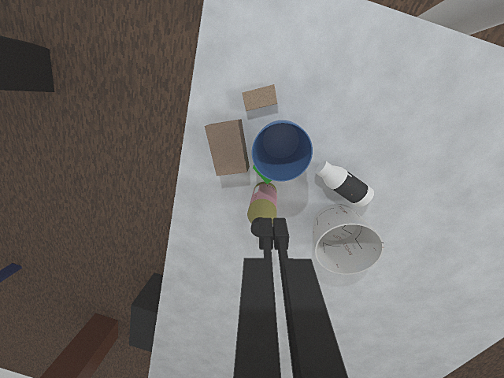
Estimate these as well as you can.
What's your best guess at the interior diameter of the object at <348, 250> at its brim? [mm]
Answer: 115
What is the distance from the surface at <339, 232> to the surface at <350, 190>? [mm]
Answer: 133
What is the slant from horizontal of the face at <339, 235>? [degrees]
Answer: 1
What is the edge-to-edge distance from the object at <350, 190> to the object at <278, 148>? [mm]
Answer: 49
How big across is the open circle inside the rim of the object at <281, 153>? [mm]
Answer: 87
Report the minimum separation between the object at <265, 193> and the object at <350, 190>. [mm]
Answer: 88
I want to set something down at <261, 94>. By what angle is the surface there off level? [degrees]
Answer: 0
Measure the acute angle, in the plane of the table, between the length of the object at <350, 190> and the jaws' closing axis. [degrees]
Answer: 34
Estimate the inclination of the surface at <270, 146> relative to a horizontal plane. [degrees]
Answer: 0
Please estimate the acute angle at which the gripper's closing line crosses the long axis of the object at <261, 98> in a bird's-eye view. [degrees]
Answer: 12
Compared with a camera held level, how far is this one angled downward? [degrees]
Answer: 65
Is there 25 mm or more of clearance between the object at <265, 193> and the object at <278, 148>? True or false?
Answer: true
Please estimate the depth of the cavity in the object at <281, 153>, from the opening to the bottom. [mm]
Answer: 100
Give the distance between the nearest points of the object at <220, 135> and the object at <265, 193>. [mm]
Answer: 42
